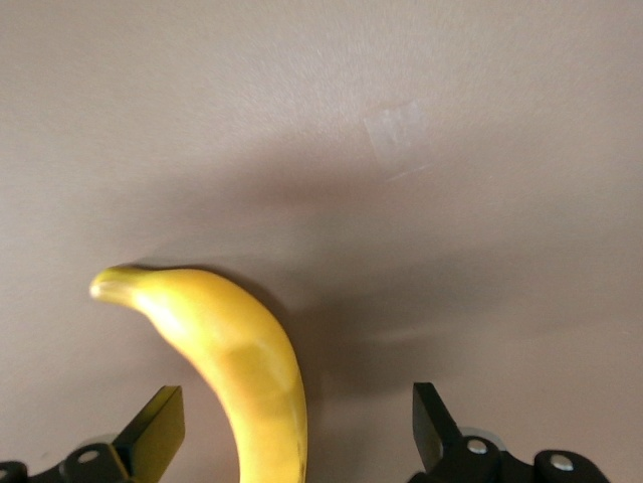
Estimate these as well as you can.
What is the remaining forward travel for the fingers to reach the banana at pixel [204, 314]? About 0.007 meters
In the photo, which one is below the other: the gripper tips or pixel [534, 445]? Pixel [534, 445]
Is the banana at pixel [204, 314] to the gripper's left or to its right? Left
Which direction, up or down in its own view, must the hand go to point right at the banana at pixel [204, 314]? Up
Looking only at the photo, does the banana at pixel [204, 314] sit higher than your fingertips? Yes
